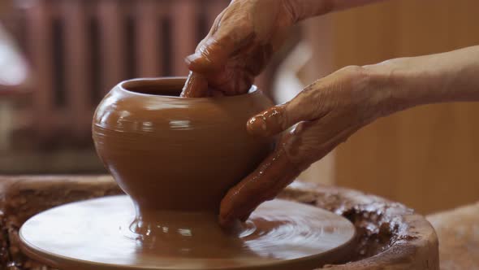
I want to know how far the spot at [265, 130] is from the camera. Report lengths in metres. 0.947
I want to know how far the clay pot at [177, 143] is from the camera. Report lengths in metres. 0.968
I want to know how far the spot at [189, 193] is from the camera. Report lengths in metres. 0.994
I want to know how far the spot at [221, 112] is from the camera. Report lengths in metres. 0.983
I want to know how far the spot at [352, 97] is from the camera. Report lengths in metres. 0.962
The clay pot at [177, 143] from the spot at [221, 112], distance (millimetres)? 48
